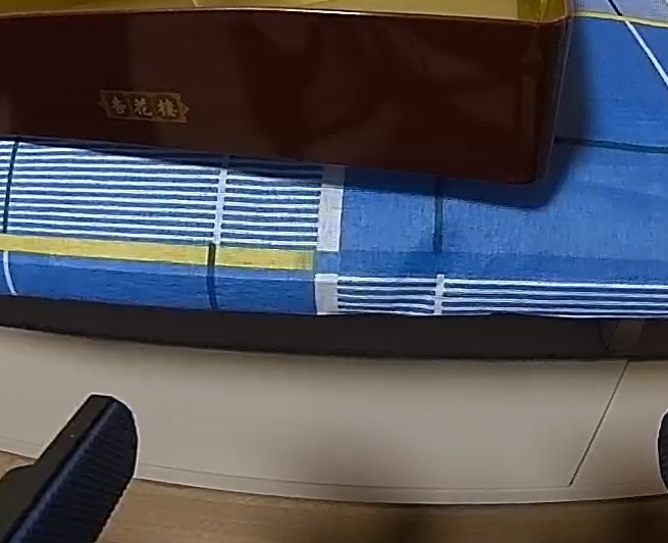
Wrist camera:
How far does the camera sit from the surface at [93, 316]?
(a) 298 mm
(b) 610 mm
a
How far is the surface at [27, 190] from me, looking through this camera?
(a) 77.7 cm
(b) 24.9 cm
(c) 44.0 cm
b
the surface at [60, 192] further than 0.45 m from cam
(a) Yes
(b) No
b
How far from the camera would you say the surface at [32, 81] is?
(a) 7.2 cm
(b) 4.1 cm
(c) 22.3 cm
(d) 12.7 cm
c
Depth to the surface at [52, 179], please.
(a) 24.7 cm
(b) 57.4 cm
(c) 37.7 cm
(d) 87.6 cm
a
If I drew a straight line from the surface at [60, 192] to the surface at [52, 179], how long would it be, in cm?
0.7 cm.
